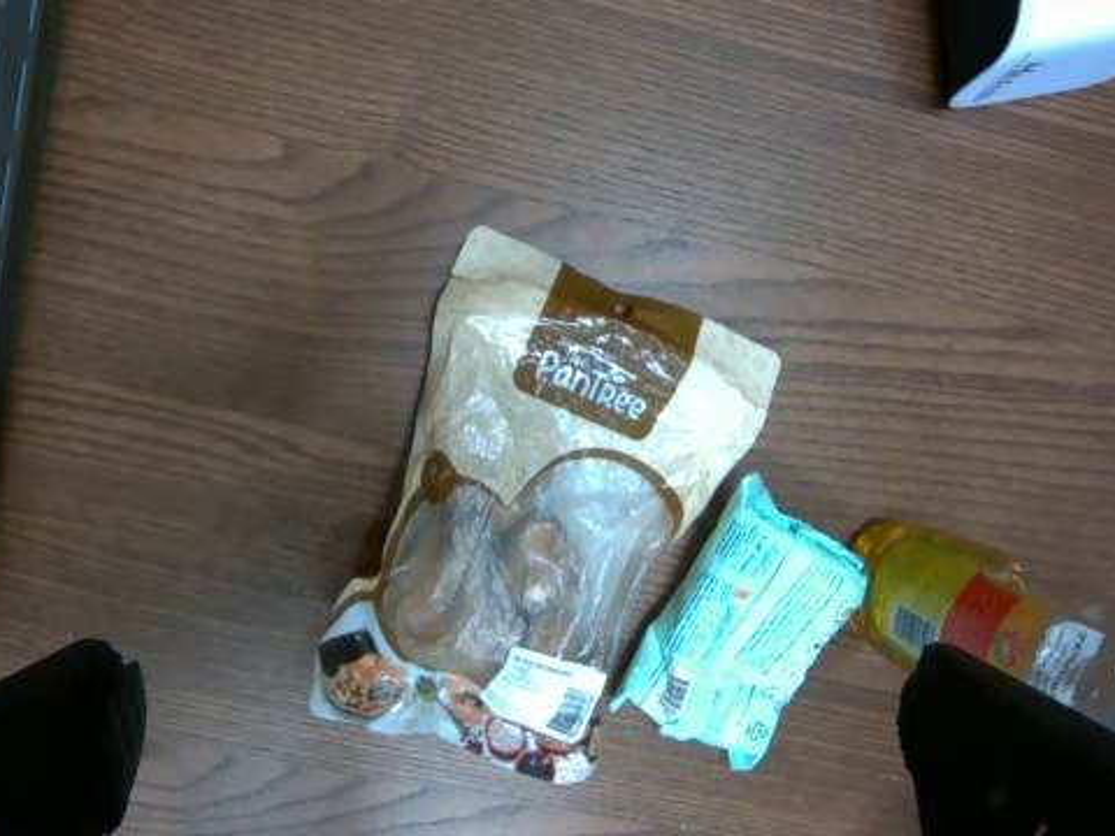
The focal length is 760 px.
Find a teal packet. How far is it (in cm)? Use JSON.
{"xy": [767, 595], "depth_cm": 33.6}
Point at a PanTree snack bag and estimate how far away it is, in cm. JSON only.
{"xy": [598, 393], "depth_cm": 33.2}
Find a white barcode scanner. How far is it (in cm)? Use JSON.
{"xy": [1027, 47], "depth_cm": 29.3}
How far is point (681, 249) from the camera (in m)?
0.347
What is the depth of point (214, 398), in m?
0.339
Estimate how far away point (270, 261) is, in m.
0.335
